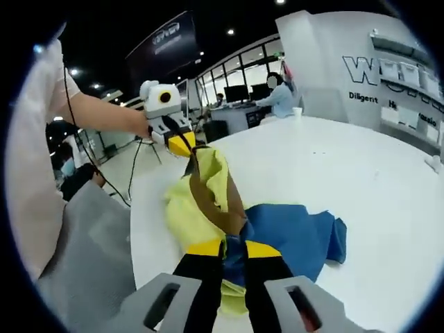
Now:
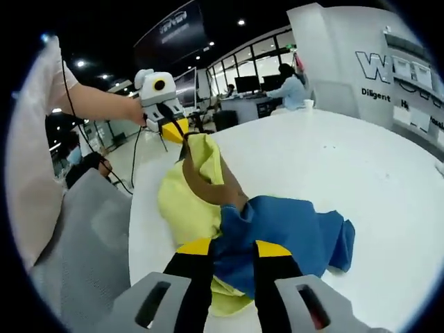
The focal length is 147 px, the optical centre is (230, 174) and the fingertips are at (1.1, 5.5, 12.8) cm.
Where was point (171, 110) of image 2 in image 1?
[176, 123]
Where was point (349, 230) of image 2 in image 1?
[341, 227]
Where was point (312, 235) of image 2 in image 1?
[307, 233]
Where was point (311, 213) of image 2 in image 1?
[305, 215]
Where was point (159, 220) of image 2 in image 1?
[163, 229]
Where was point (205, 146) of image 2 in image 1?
[213, 161]
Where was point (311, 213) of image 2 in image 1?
[304, 215]
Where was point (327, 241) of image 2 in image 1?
[321, 238]
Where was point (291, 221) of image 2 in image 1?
[287, 224]
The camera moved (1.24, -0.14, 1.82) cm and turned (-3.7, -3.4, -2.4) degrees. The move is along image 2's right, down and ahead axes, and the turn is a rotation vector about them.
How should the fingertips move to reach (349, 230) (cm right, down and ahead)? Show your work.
Match in image 1: (341, 227)
Lens distortion: too large to triangulate
Depth by eye ≈ 15.4 cm
Right of the camera ≈ 18.1 cm
Down from the camera ≈ 8.5 cm
Offset = (right, down, depth) - fingertips = (18.1, 8.5, 15.4) - (1.1, 5.5, 12.8) = (17.0, 3.0, 2.6) cm
If I closed now, would that point be between the fingertips? no
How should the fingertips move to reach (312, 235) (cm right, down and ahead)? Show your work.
Match in image 1: (307, 233)
Lens distortion: too large to triangulate
Depth by eye ≈ 13.7 cm
Right of the camera ≈ 9.3 cm
Down from the camera ≈ 7.0 cm
Offset = (right, down, depth) - fingertips = (9.3, 7.0, 13.7) - (1.1, 5.5, 12.8) = (8.2, 1.5, 0.9) cm
If I closed now, would that point be between the fingertips? no
